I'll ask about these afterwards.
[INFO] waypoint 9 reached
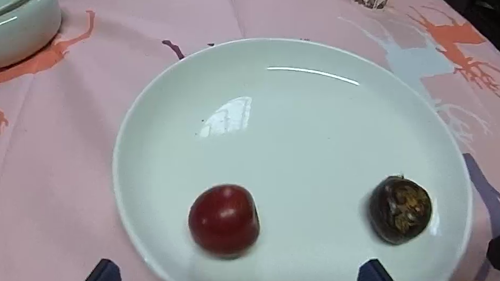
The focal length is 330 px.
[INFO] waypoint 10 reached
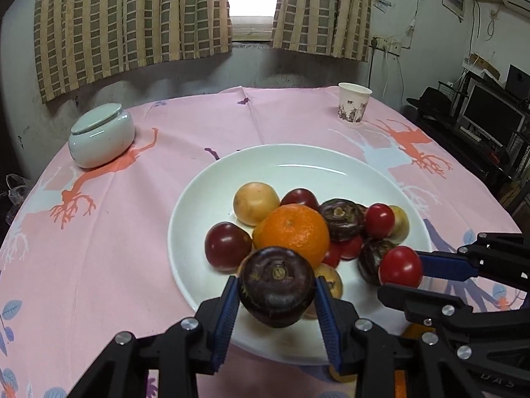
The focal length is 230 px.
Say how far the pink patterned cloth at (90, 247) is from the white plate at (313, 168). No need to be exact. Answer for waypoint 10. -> 291 millimetres
